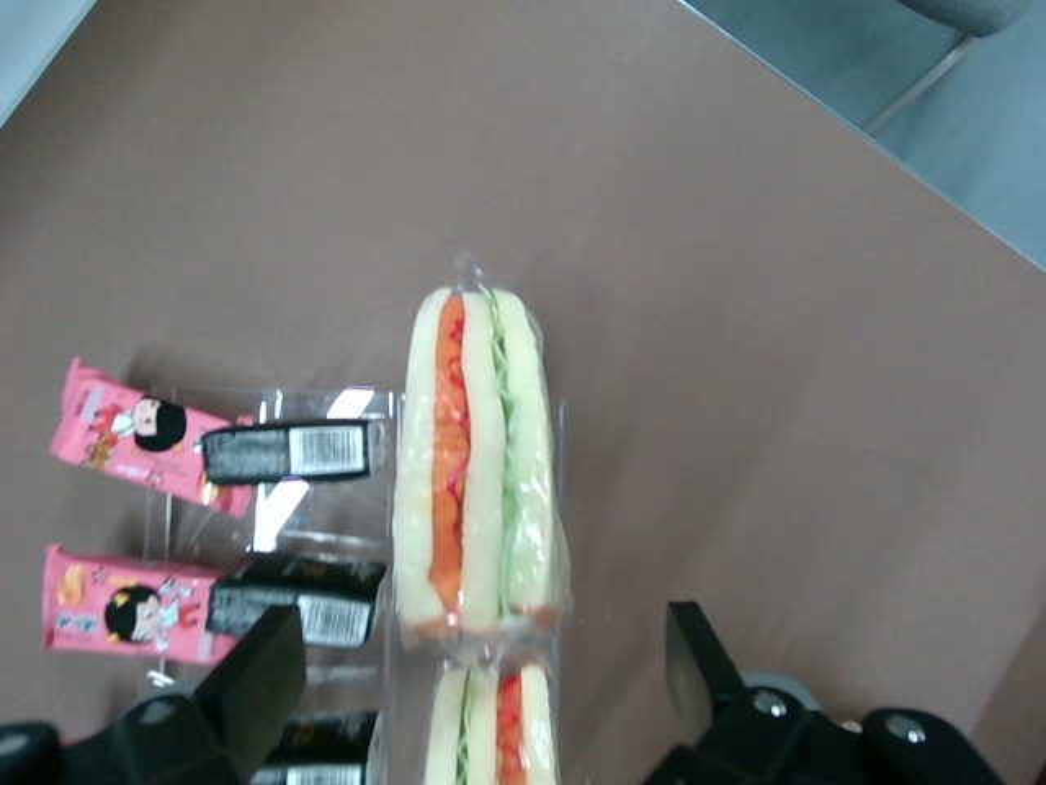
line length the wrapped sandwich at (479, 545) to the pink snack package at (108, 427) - 267 millimeters
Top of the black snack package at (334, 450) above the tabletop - 146 millimeters
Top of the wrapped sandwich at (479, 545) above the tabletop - 236 millimeters
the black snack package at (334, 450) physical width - 24 millimeters
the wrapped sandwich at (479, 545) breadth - 53 millimeters
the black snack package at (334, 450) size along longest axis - 72 millimeters
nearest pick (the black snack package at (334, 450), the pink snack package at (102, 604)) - The black snack package
